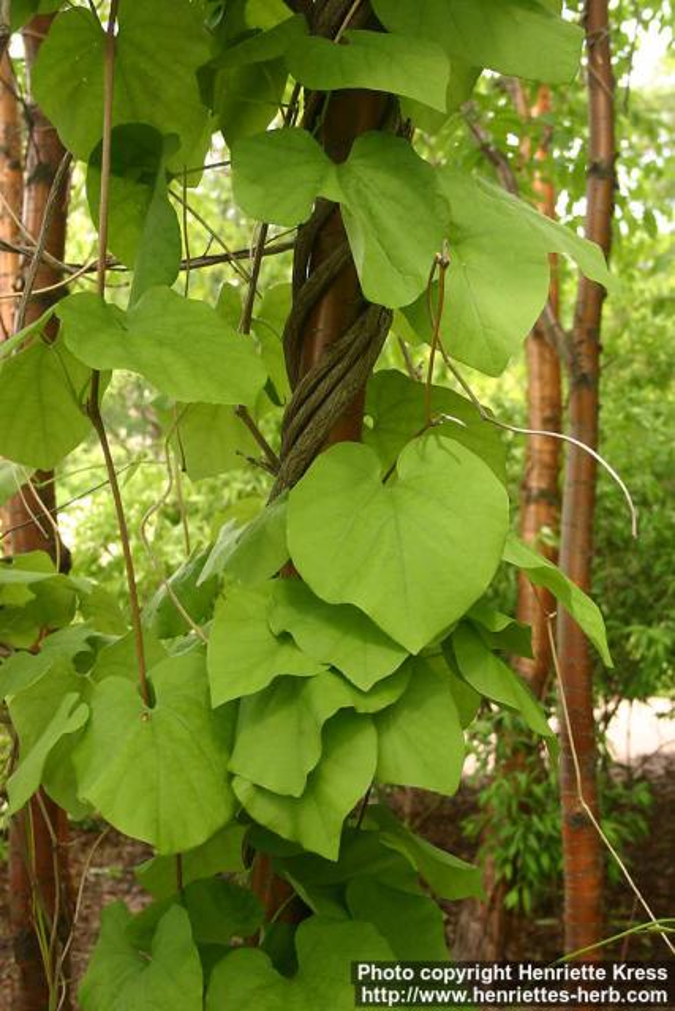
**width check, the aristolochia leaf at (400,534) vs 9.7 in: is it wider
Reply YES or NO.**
NO

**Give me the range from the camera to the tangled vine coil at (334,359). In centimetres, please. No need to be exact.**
134 cm

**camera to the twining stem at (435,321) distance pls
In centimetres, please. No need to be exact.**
125 cm

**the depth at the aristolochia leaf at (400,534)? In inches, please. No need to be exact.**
49 in

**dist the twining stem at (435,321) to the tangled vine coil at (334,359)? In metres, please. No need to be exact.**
0.12 m

